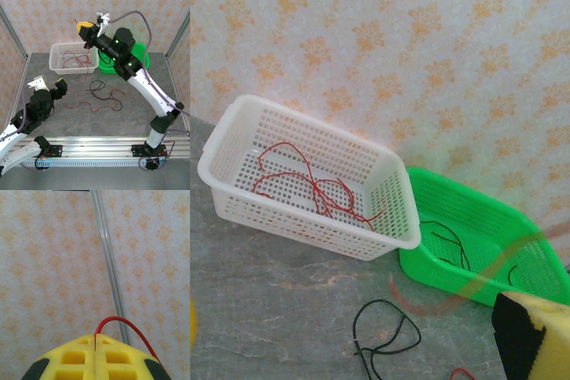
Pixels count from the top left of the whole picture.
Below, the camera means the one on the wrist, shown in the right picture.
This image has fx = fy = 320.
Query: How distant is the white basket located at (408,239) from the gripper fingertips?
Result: 41 cm
